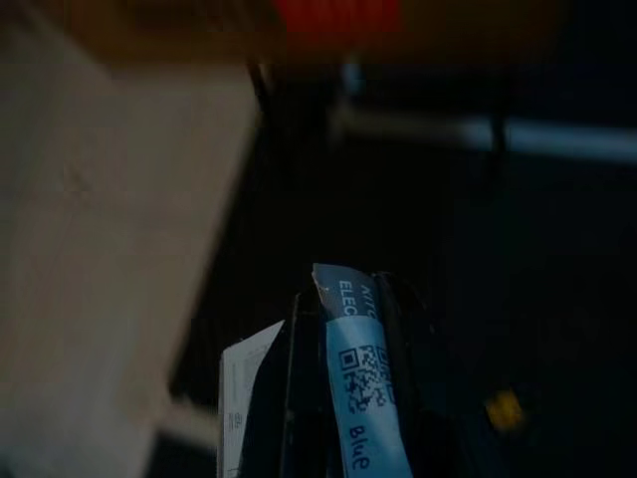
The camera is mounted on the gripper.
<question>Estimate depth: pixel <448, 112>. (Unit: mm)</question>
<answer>Roughly 885mm</answer>
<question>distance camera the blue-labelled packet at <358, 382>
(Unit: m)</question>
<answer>Roughly 0.073m</answer>
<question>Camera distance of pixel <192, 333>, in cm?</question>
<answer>Roughly 85.3cm</answer>
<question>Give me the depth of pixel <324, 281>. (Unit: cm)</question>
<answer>Roughly 9.4cm</answer>
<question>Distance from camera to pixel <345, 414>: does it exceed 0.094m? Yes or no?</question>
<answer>No</answer>
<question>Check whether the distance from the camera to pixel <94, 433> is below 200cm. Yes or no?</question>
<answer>Yes</answer>
